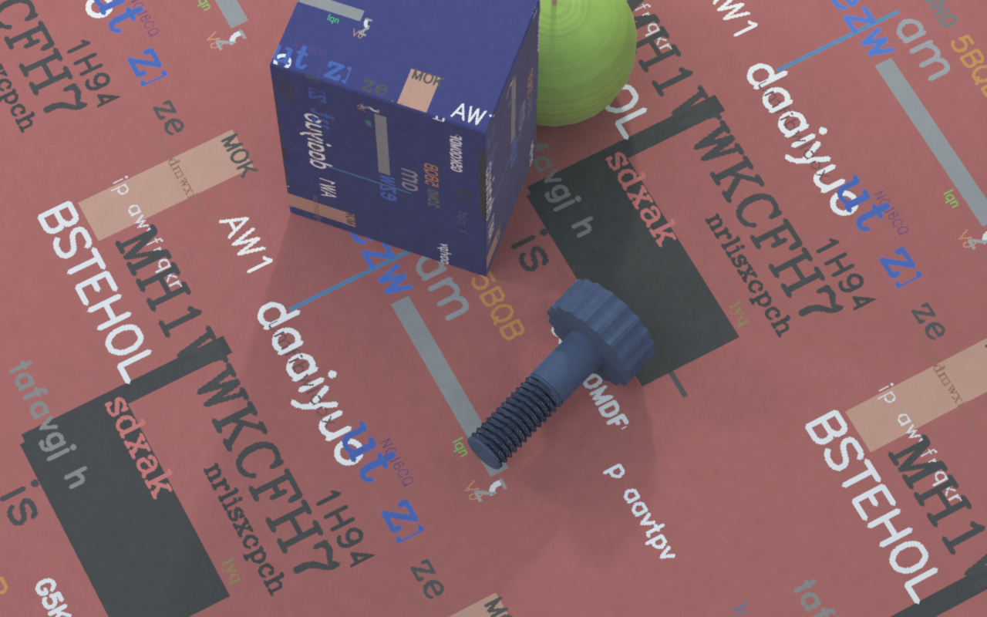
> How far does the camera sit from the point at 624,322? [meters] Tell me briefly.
Roughly 1.3 m.
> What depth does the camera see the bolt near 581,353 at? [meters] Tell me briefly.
1.3 m from the camera.
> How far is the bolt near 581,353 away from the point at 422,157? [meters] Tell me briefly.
About 0.1 m, straight-line.
